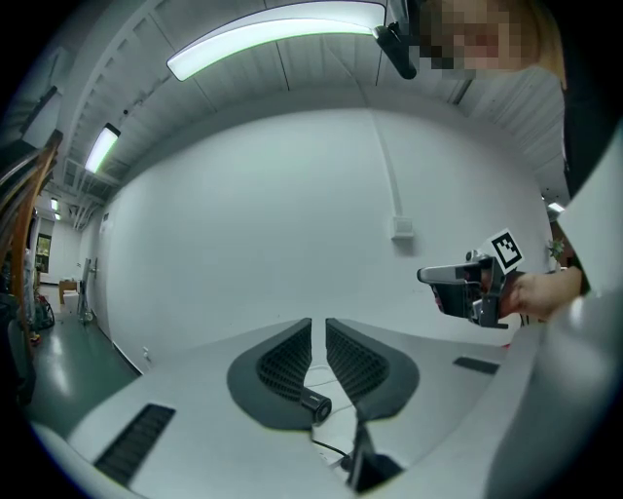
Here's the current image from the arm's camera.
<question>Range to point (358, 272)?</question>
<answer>It's roughly 22.6 inches from the lens.</answer>
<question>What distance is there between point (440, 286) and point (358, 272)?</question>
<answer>Somewhere around 14.4 inches.</answer>
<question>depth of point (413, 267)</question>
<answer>Approximately 21.6 inches.</answer>
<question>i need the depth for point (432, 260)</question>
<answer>Approximately 21.3 inches.</answer>
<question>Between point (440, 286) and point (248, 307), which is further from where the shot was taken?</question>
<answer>I think point (248, 307).</answer>
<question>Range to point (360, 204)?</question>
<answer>Estimated at 24.4 inches.</answer>
